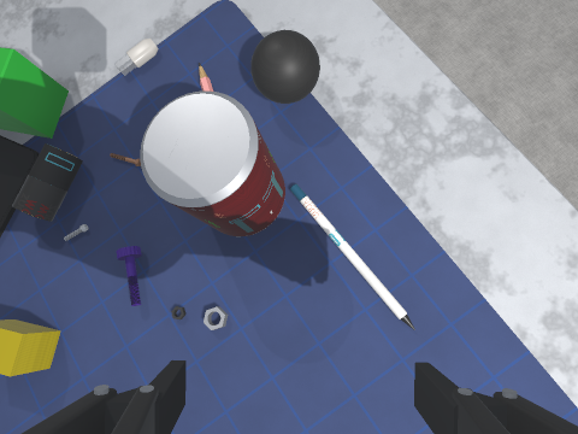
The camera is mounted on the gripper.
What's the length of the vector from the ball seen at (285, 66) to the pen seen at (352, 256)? 152 mm
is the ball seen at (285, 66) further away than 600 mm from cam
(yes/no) no
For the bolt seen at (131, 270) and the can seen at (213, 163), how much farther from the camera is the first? 97 mm
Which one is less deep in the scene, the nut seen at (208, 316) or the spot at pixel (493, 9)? the nut seen at (208, 316)
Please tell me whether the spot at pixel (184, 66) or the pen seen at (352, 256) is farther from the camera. the spot at pixel (184, 66)
